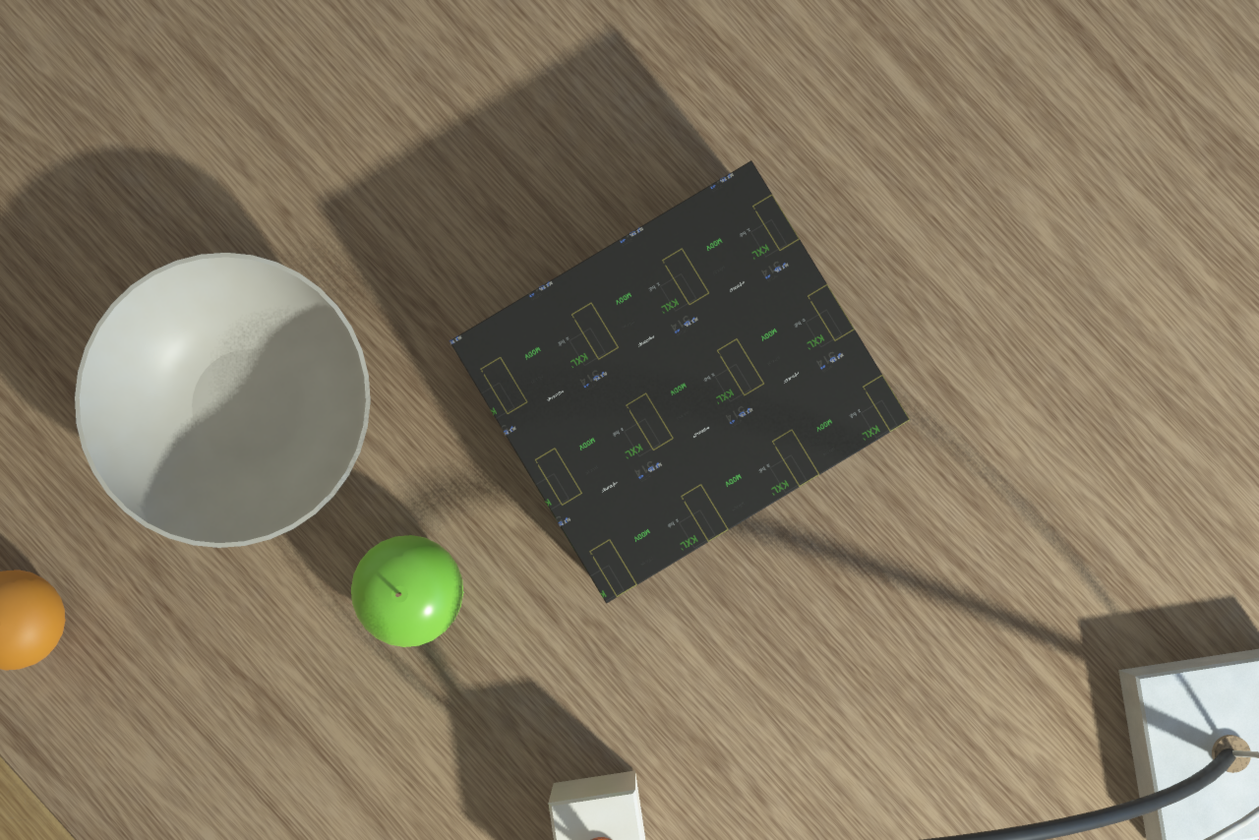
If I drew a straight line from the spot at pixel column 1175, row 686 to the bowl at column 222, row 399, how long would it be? Approximately 67.8 centimeters.
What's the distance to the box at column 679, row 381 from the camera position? Approximately 97.6 centimeters.
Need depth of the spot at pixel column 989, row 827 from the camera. Approximately 105.2 centimeters.
